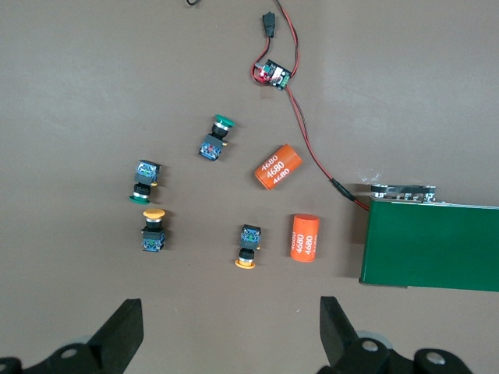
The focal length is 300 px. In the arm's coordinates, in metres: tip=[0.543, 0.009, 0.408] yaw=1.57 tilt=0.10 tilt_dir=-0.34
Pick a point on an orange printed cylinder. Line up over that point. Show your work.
Orange printed cylinder: at (283, 163)
Spot straight below the gripper: (254, 183)
Offset right in the image ≈ 0.052 m
Offset up in the image ≈ 0.041 m
Image right, in the arm's axes = (cos(yaw), sin(yaw)) = (cos(1.57), sin(1.57)) = (0.001, 1.000)
Image up, in the arm's axes = (-sin(yaw), cos(yaw)) = (-1.000, 0.001)
Move = offset right · image right + offset up · image up = 0.052 · (0.001, 1.000) + 0.041 · (-1.000, 0.001) = (-0.041, 0.052) m
Target = tip + move = (0.543, 0.009) + (-0.041, 0.052) = (0.502, 0.061) m
Distance to move = √((-0.041)² + 0.052²) = 0.066 m
Lined up to begin with (within 0.02 m)? 0.066 ≥ 0.02, so no
